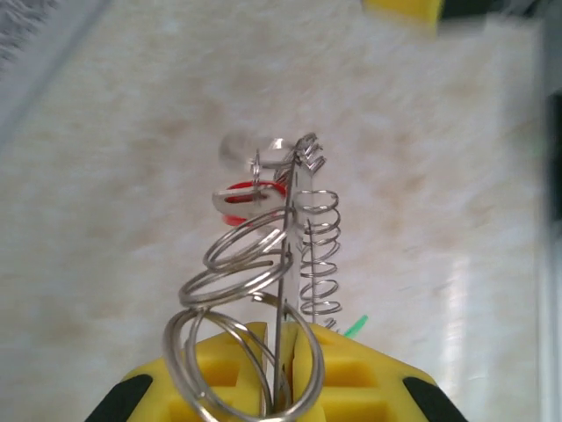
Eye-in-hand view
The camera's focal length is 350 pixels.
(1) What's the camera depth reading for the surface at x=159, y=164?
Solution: 0.458 m
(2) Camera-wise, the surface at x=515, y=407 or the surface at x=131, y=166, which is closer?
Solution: the surface at x=515, y=407
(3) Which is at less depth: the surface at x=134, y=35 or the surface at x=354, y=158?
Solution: the surface at x=354, y=158
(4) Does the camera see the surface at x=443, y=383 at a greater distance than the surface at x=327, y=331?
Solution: yep
